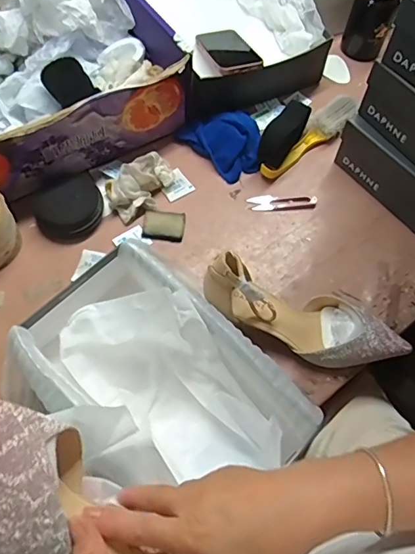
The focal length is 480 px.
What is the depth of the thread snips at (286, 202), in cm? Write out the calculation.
Edge pixels: (247, 203), (317, 201)
Real size across the view ≈ 10.8 cm
Apparent size = √((317 - 247)² + (203 - 201)²) = 70 px
Distance from the camera = focal length · real size / apparent size = 480 · 10.8 / 70 = 74.1 cm
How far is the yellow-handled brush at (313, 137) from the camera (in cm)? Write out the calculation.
Edge pixels: (260, 172), (358, 101)
Real size across the view ≈ 19.8 cm
Apparent size = √((358 - 260)² + (172 - 101)²) = 121 px
Distance from the camera = focal length · real size / apparent size = 480 · 19.8 / 121 = 78.5 cm
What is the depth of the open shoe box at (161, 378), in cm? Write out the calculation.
Edge pixels: (76, 281), (276, 467)
Real size across the view ≈ 29.3 cm
Apparent size = √((276 - 76)² + (467 - 281)²) = 273 px
Distance from the camera = focal length · real size / apparent size = 480 · 29.3 / 273 = 51.5 cm
